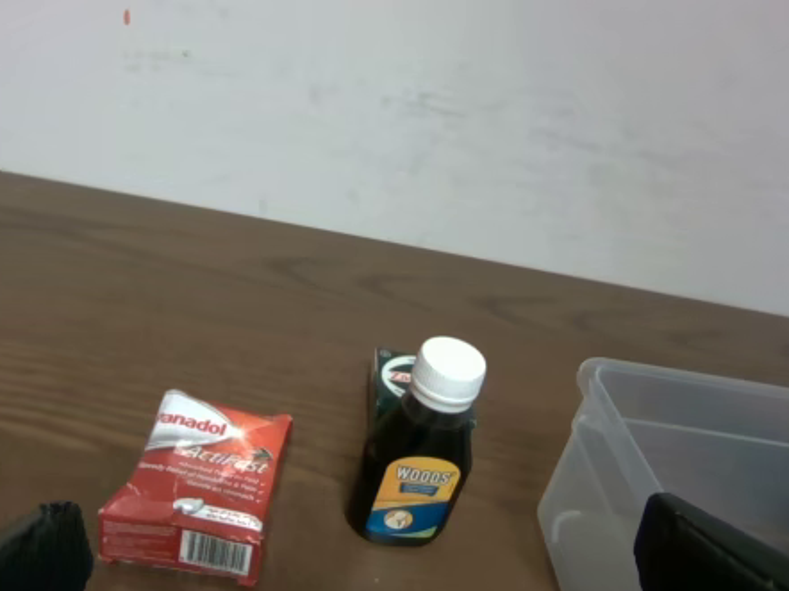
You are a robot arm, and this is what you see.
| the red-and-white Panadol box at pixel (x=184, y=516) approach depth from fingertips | 11.3 centimeters. |
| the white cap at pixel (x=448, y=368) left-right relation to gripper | Right. |
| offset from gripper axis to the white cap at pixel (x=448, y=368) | Right 4.3 centimeters, then down 5.3 centimeters. |
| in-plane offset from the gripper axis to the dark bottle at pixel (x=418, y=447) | Right 3.2 centimeters, then down 9.1 centimeters. |
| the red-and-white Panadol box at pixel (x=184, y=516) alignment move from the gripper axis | Left 6.9 centimeters, then down 11.0 centimeters. |
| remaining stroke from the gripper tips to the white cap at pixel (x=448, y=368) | 14.1 centimeters. |
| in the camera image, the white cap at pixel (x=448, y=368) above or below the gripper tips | Above. |
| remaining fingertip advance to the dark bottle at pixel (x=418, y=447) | 13.7 centimeters. |
